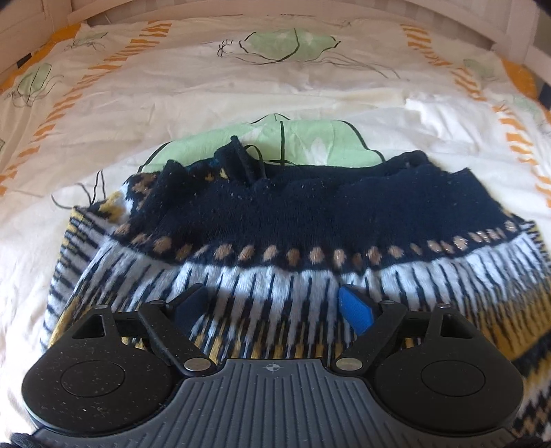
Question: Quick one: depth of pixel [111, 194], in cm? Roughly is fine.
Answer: 19

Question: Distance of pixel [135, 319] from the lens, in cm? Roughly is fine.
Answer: 8

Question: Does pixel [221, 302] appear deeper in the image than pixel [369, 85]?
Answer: no

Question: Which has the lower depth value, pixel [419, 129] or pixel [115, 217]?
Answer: pixel [115, 217]

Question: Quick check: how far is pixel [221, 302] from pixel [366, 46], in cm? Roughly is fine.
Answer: 64

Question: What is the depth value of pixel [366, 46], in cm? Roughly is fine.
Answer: 47

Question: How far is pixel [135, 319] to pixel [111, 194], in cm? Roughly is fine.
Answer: 16

